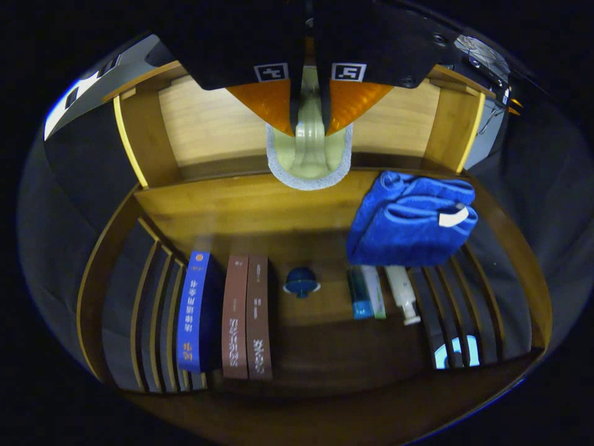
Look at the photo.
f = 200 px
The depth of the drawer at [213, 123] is 27.5 cm.
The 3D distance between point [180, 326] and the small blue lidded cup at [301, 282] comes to 24.4 cm.
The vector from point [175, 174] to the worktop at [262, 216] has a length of 20.7 cm.
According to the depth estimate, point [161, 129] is 25.2 cm from the camera.
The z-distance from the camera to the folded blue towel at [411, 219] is 22.5 cm.
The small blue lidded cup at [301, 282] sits 37.4 cm from the camera.
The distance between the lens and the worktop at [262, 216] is 28.8 cm.
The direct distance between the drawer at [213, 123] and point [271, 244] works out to 25.7 cm.
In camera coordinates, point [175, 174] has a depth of 32.4 cm.
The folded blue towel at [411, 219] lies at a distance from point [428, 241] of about 8.1 cm.
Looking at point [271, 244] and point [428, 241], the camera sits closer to point [428, 241].
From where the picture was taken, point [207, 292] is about 31.7 cm away.
